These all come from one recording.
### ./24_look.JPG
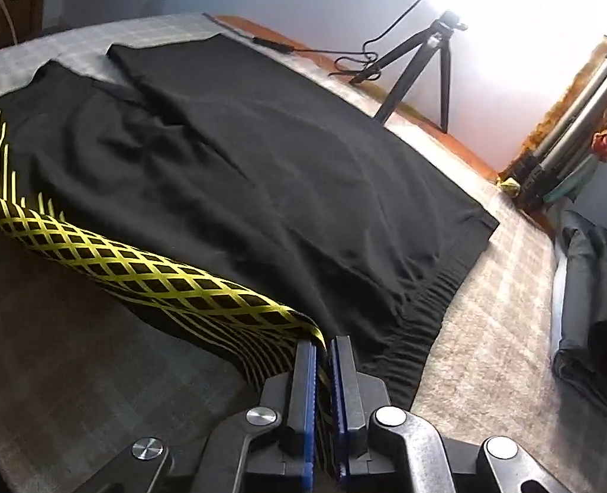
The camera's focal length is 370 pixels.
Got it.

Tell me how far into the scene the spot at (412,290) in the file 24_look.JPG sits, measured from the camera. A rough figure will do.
238 millimetres
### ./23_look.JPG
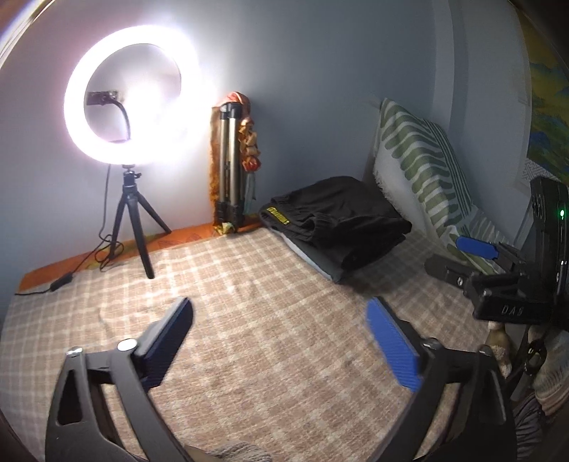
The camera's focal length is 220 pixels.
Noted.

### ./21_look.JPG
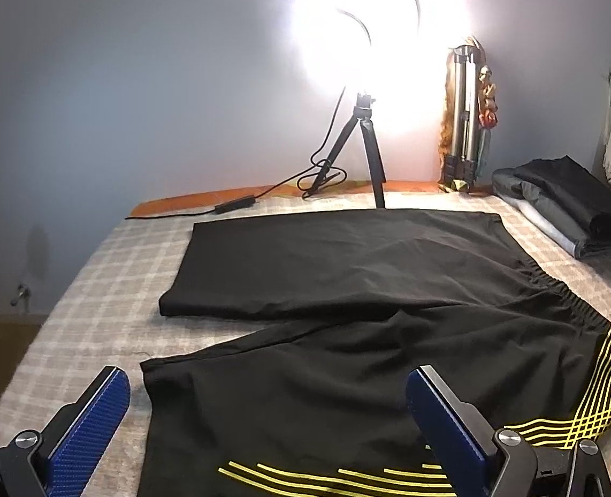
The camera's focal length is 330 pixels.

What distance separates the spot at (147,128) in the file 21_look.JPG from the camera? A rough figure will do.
545 millimetres
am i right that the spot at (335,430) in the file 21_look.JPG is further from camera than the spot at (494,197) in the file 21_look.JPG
no
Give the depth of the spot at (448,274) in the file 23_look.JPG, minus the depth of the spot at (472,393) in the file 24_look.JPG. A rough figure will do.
-74 millimetres
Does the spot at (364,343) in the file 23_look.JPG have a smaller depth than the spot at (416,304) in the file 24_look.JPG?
no
